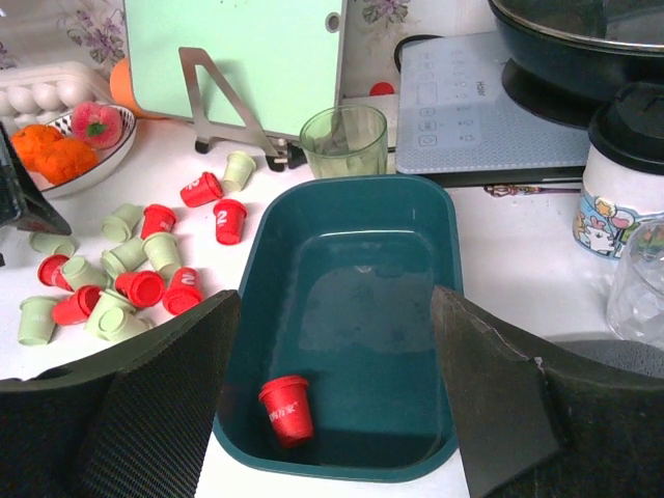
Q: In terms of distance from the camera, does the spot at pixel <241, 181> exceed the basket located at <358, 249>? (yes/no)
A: yes
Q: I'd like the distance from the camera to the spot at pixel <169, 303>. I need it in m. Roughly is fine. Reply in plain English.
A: The spot at pixel <169, 303> is at a depth of 0.37 m.
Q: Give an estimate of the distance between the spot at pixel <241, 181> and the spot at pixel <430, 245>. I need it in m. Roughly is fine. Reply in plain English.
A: As the crow flies, the spot at pixel <241, 181> to the spot at pixel <430, 245> is 0.24 m.
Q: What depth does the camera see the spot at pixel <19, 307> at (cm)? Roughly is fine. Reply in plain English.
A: Looking through the camera, the spot at pixel <19, 307> is about 44 cm away.
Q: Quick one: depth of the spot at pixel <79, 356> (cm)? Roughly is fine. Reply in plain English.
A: Along the camera's viewing axis, the spot at pixel <79, 356> is 38 cm out.
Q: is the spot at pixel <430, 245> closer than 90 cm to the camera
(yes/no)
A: yes
